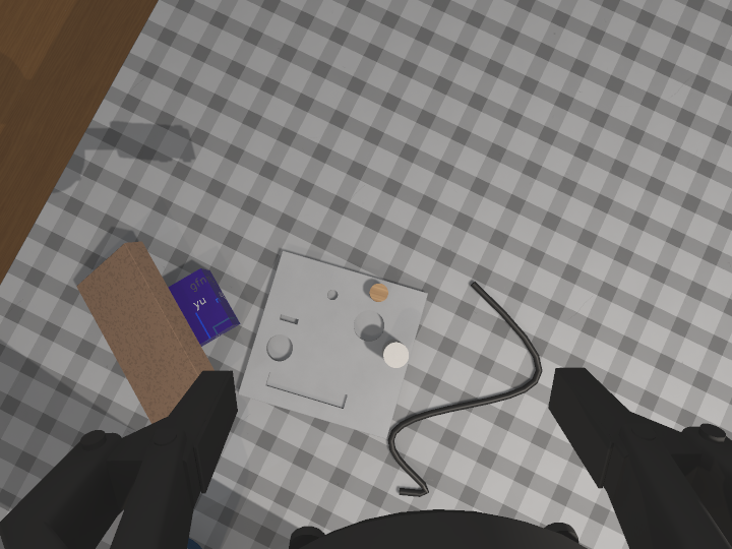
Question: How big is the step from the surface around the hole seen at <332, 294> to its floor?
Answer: Approx. 0.2 in

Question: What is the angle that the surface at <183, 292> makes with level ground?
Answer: Approx. 0 deg

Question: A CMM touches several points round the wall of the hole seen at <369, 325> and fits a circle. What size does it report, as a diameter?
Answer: Approx. 1.3 in

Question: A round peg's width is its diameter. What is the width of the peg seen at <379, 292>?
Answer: Approx. 0.7 in

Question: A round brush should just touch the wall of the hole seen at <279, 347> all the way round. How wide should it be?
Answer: Approx. 1.1 in

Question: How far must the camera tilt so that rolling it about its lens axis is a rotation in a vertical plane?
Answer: Approx. 86 deg

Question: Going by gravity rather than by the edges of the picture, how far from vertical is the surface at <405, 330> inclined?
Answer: Approx. 90 deg

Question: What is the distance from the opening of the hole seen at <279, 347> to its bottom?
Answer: Approx. 0.3 in

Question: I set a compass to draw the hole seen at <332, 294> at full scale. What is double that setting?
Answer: Approx. 0.4 in

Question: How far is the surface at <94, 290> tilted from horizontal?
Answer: Approx. 24 deg

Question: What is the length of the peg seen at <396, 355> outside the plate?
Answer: Approx. 1.4 in

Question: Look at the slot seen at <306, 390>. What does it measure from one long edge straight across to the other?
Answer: Approx. 0.6 in

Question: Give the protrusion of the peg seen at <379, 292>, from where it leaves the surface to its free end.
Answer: Approx. 0.5 in

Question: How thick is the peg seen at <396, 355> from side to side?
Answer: Approx. 1.0 in

